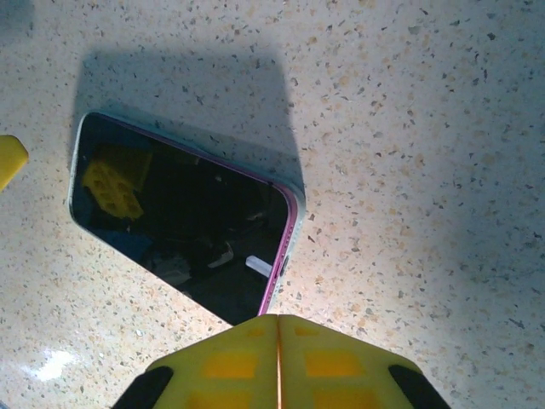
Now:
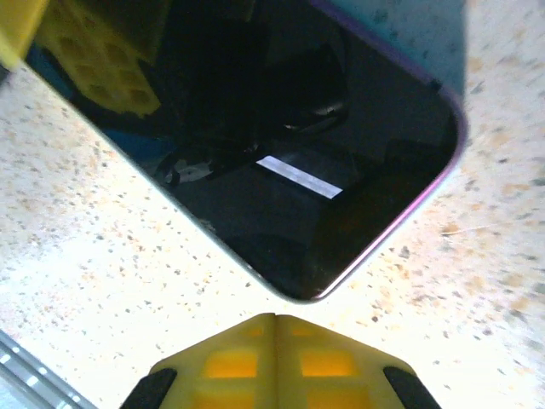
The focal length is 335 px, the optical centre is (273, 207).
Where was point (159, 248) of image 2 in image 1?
[151, 307]
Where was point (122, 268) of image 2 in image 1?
[122, 327]
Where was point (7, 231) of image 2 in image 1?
[34, 305]
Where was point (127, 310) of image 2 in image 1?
[121, 363]
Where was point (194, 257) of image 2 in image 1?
[175, 312]
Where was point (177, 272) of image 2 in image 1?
[162, 325]
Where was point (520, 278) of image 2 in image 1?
[358, 305]
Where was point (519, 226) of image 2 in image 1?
[350, 274]
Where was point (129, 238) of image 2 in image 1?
[131, 301]
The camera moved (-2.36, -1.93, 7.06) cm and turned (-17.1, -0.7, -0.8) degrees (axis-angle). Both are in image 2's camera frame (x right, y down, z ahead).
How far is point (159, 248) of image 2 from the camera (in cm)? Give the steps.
Match in image 1: (151, 307)
Lens distortion: small
Without the rotation = (151, 307) rotated by (17.1, 0.7, 0.8) degrees = (160, 202)
Disparity in y = 202 - 248 = -46 px
Pixels from centre = 202 - 207 = -5 px
Depth = (focal length · move down - pixels from centre · move ahead) / disparity = (335 · (-1.93) - (-5) · 7.06) / (-46) = (-646.55 - (-35.3)) / (-46) = -611.25 / (-46) = 13.3 cm
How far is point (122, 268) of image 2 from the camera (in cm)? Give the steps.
Match in image 1: (122, 327)
Lens distortion: small
Without the rotation = (122, 327) rotated by (17.1, 0.7, 0.8) degrees = (134, 220)
Disparity in y = 220 - 268 = -48 px
Pixels from centre = 220 - 207 = 13 px
Depth = (focal length · move down - pixels from centre · move ahead) / disparity = (335 · (-1.93) - 13 · 7.06) / (-48) = (-646.55 - 91.78) / (-48) = -738.33 / (-48) = 15.4 cm
